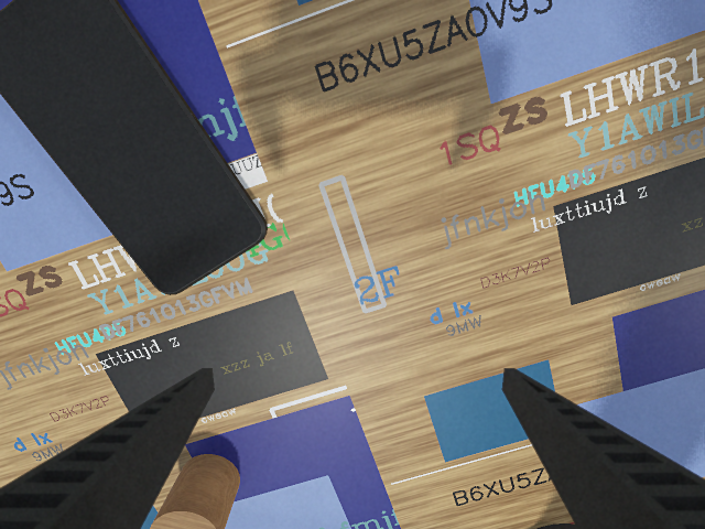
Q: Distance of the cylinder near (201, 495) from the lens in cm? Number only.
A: 21.1
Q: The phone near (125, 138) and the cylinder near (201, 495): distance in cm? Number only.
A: 20.2
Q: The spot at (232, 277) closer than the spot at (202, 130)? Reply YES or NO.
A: NO.
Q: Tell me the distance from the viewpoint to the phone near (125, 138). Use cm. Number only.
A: 17.9
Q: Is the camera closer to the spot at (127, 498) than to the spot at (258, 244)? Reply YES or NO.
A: YES.
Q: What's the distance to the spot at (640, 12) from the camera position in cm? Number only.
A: 17.6
